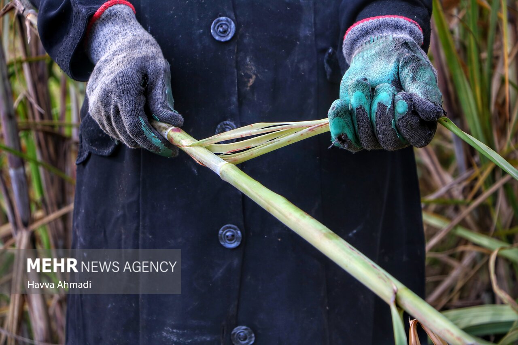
What's the depth to the gray knit glove at <129, 81> (cm)? No need to be exact. Tell me briefly.
Answer: Maybe 75 centimeters.
8 centimeters wide hole, the green rubber coated glove at <387, 97> pass or not
Yes or no?
Answer: No.
Work out how far the green rubber coated glove at <387, 97> is from the camera's viewpoint. Answer in cm. No need to be exact. Tell me briefly.
Answer: Looks like 69 centimeters.
how far is the green rubber coated glove at <387, 97> from the gray knit glove at <129, 81> in real life
Answer in cm. No need to be exact. Answer in a sentence.
Answer: I'd say 26 centimeters.
check: width of the gray knit glove at <129, 81> < 14 centimeters? Yes or no?
Answer: Yes.
